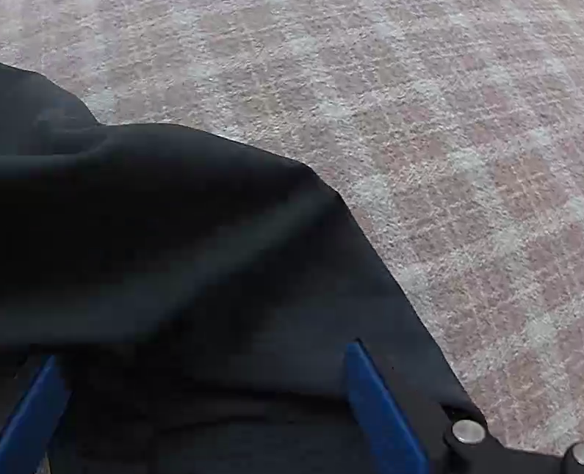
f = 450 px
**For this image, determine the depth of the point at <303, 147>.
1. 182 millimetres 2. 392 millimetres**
1. 182 millimetres

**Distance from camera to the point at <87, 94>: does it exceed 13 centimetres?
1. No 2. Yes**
2. Yes

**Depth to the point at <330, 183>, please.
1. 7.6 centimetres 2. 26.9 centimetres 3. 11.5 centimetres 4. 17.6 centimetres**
4. 17.6 centimetres

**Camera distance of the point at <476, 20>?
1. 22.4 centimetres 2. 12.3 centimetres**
1. 22.4 centimetres

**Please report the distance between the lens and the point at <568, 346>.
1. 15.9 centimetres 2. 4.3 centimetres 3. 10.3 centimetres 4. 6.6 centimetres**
1. 15.9 centimetres

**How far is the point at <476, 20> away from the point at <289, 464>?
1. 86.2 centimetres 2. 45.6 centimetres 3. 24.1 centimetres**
3. 24.1 centimetres

